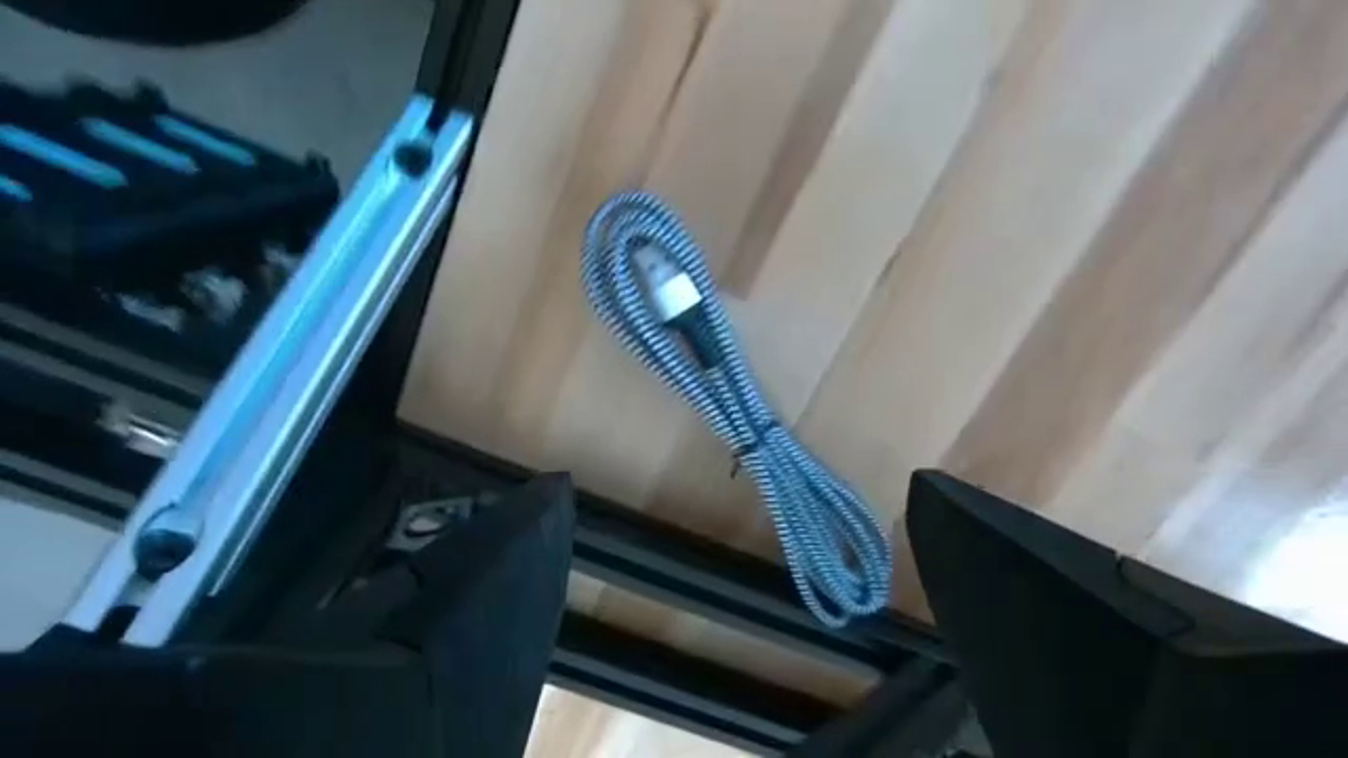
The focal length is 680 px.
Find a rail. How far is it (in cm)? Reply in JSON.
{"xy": [316, 316], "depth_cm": 18.3}
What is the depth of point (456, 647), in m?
0.063
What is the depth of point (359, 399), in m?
0.229
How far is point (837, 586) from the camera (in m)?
0.235
